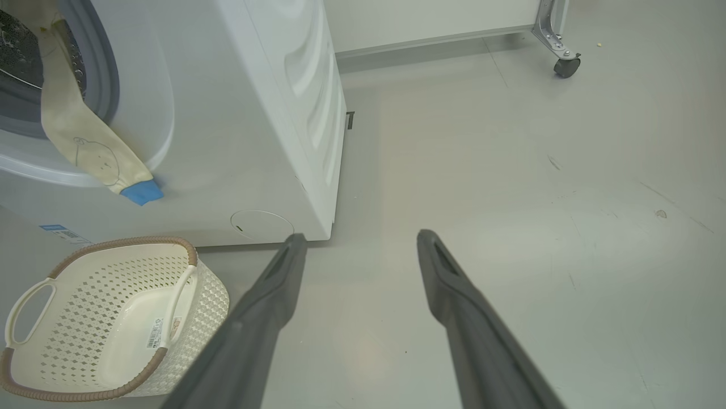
what's the real distance the washing machine at (255,114) to the spot at pixel (426,18)
(a) 7.2 cm
(b) 71.9 cm
(c) 33.4 cm
(d) 15.5 cm

b

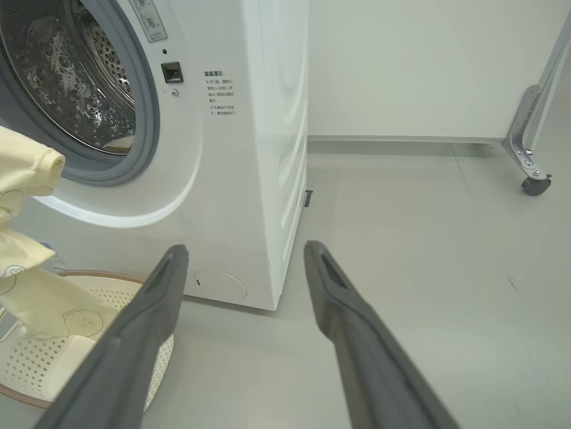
what's the real distance the drum at (64,78) to the spot at pixel (386,361)
(a) 77.3 cm
(b) 122.8 cm

a

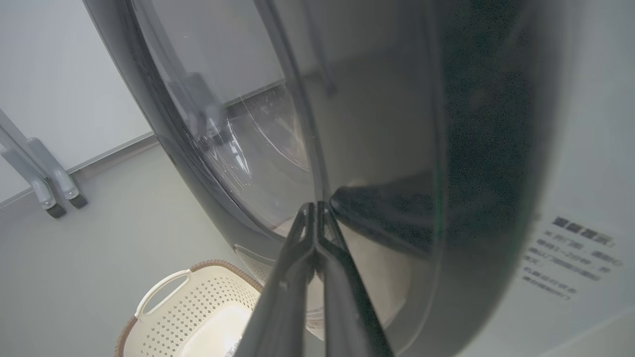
what's the real distance the spot at pixel (60,327) to the basket at (208,302)
(a) 63.1 cm
(b) 37.1 cm

b

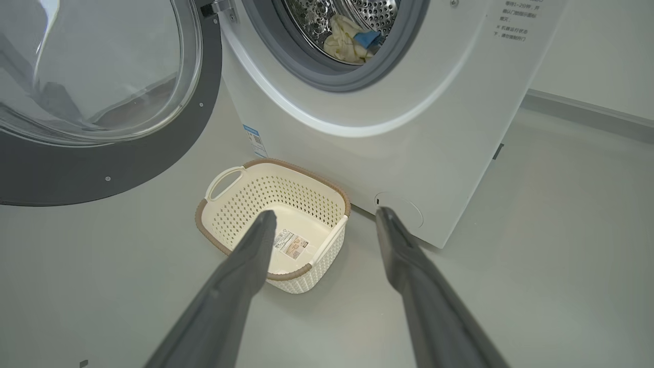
what's the real distance the wall skirting at (587,114) to the basket at (286,184)
(a) 189.3 cm
(b) 92.7 cm
(c) 386.5 cm
(d) 45.4 cm

b

